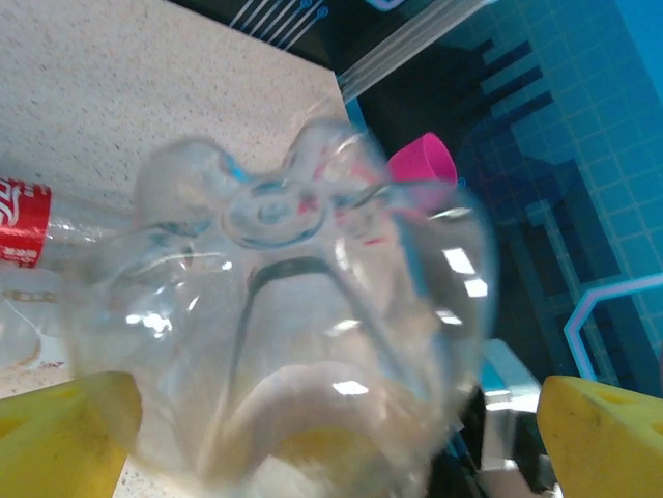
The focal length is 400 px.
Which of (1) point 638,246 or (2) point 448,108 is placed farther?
(2) point 448,108

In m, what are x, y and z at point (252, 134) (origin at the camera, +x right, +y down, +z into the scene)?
(-0.105, -0.151, 0.534)

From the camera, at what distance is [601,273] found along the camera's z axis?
55.9 cm

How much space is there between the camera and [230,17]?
56.4cm

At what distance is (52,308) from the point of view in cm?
25.3

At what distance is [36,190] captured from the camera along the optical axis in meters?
0.272

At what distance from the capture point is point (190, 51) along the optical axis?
49.9 cm

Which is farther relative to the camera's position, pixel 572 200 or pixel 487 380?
pixel 572 200

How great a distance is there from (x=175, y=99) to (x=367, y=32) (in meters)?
0.381

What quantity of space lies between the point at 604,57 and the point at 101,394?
68.6 cm

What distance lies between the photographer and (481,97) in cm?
64.9

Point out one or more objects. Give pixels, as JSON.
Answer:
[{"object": "clear bottle", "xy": [280, 311]}]

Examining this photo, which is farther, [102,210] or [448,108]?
[448,108]

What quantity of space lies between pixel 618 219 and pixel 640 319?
136 millimetres

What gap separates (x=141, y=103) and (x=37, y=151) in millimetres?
124

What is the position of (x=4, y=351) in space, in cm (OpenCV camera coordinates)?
(-19.2, 6.0, 23.5)

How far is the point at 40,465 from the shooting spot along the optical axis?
0.212 ft

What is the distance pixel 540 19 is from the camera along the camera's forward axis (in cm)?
58.7
